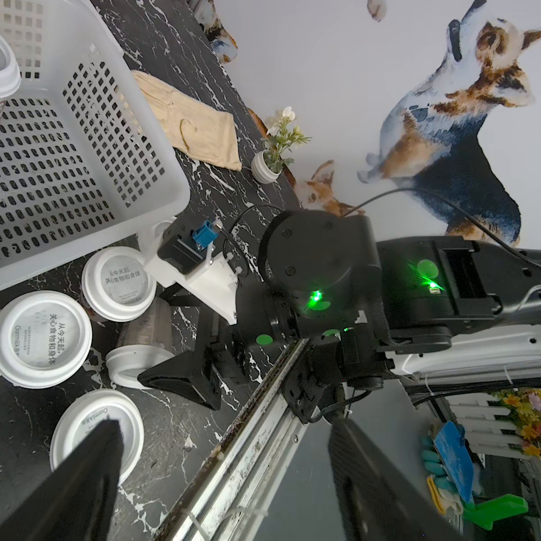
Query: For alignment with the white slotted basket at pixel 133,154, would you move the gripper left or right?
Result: left
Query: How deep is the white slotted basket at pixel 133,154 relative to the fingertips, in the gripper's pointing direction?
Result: about 322 mm
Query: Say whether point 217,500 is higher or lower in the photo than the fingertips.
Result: lower
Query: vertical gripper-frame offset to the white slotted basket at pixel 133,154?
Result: up: 33 mm
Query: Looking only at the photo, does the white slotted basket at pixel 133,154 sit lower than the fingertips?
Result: no
